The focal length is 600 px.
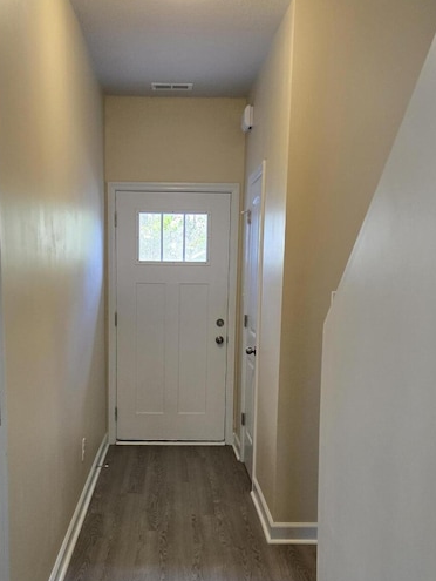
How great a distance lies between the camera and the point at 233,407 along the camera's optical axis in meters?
4.78

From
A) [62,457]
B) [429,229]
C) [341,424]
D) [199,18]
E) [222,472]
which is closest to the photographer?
[429,229]

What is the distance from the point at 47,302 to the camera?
2361 mm

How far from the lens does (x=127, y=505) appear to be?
11.3ft

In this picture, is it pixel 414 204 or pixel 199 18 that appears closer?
pixel 414 204

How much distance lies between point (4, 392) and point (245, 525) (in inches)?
80.8

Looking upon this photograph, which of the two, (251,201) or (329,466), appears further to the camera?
(251,201)

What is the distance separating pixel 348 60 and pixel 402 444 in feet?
7.50

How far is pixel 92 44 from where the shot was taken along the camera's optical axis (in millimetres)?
3613

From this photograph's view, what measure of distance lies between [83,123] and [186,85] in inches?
44.9

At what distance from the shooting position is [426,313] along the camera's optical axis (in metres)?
1.29

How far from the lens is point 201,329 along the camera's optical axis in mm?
4746

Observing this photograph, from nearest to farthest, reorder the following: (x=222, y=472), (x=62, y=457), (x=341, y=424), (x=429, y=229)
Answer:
1. (x=429, y=229)
2. (x=341, y=424)
3. (x=62, y=457)
4. (x=222, y=472)

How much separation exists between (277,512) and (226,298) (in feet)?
6.61

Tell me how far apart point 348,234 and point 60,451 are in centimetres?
179

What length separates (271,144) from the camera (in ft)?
11.8

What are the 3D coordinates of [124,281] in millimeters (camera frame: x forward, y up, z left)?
(4693, 67, 737)

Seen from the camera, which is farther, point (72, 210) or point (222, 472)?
point (222, 472)

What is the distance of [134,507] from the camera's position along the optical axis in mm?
3411

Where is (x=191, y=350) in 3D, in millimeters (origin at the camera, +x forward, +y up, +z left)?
(4739, -483, 213)

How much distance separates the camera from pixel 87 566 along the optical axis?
105 inches

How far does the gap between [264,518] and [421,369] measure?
2.27 metres

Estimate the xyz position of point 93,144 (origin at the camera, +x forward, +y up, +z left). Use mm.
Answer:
(3951, 928, 813)
